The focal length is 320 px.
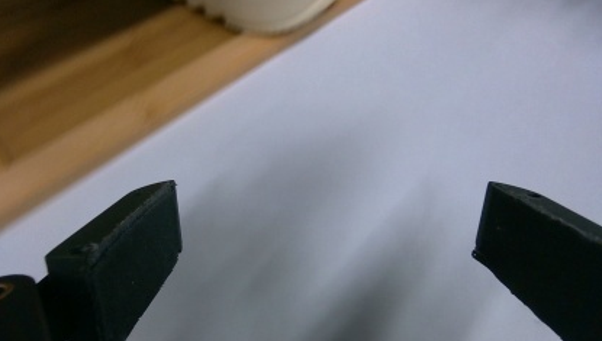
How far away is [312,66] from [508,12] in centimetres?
15.1

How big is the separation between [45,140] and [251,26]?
12.4cm

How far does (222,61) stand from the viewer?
176 mm

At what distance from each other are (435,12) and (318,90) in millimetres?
112

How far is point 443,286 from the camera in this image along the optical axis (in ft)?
0.419

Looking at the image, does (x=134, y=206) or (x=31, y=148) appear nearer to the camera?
(x=134, y=206)

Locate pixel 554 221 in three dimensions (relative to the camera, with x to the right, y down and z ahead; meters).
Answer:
(0.055, 0.011, 0.068)

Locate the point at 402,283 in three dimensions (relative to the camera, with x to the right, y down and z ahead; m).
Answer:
(0.041, 0.046, 0.128)

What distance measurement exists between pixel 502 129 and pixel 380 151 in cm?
7.0

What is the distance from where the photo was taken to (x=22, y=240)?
13.0 centimetres

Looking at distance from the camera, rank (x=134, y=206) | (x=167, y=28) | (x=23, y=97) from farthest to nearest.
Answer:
(x=167, y=28)
(x=23, y=97)
(x=134, y=206)

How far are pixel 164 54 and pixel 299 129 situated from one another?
0.092m

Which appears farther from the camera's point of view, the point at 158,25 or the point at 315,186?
the point at 158,25

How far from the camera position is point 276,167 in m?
0.152

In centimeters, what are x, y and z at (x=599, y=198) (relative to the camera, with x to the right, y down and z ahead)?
(14.3, 1.3, 15.0)

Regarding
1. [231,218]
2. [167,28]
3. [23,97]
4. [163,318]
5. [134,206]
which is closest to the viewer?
[134,206]

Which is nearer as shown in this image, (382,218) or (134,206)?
(134,206)

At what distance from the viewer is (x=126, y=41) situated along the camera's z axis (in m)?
0.185

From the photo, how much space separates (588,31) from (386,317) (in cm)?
23.7

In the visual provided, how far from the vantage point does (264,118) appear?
0.545 feet

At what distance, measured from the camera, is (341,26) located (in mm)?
205

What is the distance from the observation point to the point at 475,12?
0.715 ft

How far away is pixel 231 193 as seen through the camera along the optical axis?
14.4 cm
